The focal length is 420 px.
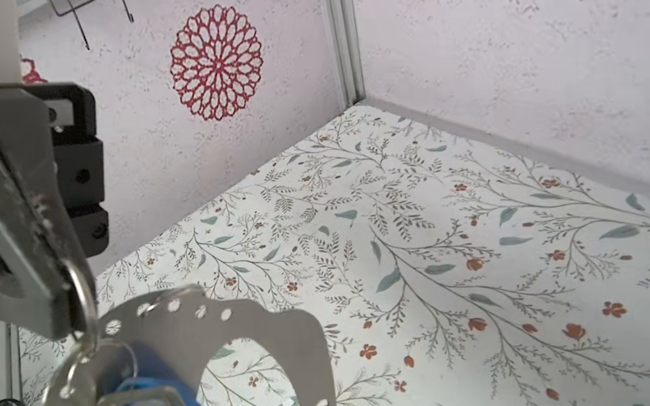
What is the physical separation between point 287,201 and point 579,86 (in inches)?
14.74

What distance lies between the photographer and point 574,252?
49.0 cm

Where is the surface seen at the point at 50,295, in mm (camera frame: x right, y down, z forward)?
(-64, 20, 86)

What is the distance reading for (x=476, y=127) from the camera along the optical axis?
718 millimetres

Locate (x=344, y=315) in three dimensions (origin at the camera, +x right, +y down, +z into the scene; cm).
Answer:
(1.9, 11.9, 47.9)

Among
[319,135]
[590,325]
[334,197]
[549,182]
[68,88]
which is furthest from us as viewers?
[319,135]

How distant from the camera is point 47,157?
0.374 ft

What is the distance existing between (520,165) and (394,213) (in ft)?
0.532

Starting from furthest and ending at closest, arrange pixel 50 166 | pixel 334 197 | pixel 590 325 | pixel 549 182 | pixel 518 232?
pixel 334 197
pixel 549 182
pixel 518 232
pixel 590 325
pixel 50 166

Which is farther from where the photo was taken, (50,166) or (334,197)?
(334,197)

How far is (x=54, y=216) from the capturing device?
10.0 centimetres

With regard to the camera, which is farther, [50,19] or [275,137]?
[275,137]

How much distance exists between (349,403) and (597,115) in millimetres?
427

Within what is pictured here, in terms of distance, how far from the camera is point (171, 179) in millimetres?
730

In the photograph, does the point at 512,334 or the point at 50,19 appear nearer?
the point at 512,334

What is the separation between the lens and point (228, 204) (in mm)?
690

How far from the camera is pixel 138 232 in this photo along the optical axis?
0.723m

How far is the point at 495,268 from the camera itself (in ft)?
1.616

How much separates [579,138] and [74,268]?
63.3 cm

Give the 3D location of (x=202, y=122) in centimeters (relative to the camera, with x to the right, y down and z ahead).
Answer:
(-21.9, -13.4, 73.1)

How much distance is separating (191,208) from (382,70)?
0.416 meters

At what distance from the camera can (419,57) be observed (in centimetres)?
73.9

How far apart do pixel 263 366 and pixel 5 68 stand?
0.380m
